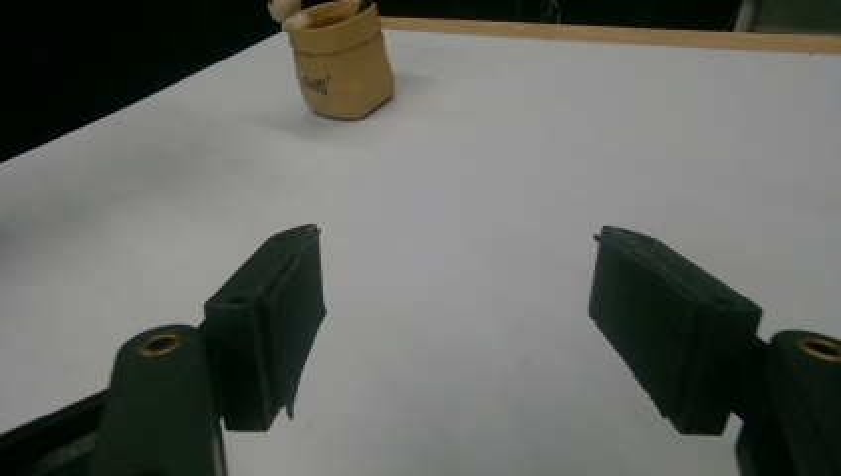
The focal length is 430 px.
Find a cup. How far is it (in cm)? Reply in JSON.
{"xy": [342, 66], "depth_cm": 33.7}
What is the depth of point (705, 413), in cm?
7.5
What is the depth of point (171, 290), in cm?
24.4
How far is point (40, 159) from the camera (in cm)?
41.5
